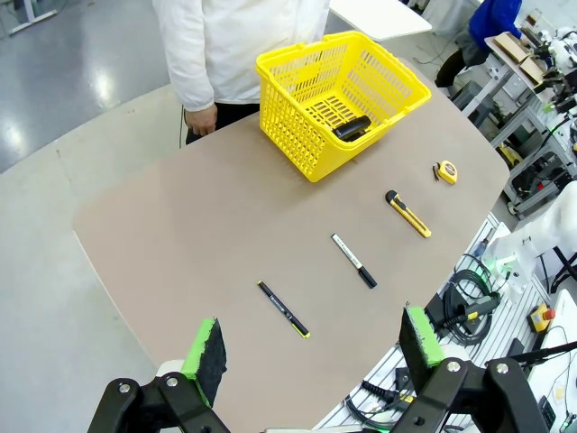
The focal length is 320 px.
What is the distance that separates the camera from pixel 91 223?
0.544 metres

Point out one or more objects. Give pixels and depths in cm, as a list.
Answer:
- basket (339, 100): 84.3 cm

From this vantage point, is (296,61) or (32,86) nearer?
(296,61)

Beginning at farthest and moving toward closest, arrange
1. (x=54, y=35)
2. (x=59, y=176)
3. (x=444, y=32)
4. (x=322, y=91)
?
(x=444, y=32) → (x=54, y=35) → (x=59, y=176) → (x=322, y=91)

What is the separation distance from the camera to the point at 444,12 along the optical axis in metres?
2.747

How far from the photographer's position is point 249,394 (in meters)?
0.511

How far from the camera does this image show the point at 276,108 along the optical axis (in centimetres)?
60.8

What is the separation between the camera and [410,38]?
9.354 ft

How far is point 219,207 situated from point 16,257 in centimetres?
136.7

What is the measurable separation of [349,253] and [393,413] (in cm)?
41.8

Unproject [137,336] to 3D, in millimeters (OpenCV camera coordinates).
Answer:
(-269, 178, 498)

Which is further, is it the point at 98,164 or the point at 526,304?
the point at 98,164

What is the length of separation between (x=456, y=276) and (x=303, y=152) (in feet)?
2.019

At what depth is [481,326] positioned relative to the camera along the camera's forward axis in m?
0.859

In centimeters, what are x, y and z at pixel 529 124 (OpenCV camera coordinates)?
(208.1, -95.0, 223.6)

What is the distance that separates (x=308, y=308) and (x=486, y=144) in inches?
34.85

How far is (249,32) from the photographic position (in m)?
0.618

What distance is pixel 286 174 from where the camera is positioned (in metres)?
0.702
